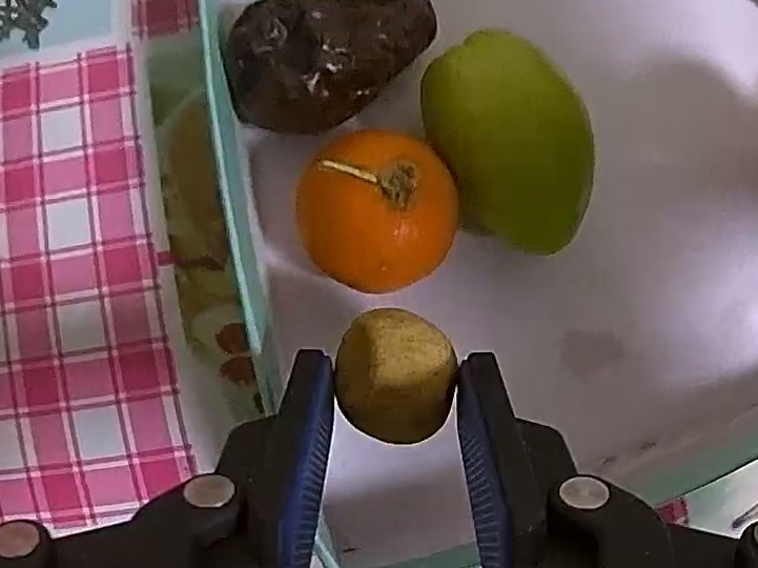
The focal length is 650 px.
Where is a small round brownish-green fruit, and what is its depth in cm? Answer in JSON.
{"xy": [395, 377], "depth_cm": 10.7}
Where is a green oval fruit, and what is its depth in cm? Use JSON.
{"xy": [509, 140], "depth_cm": 13.8}
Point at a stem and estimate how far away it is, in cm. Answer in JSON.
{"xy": [397, 179], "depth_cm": 13.2}
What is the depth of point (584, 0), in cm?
19.4
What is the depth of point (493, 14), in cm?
18.5
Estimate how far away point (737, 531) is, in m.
0.152
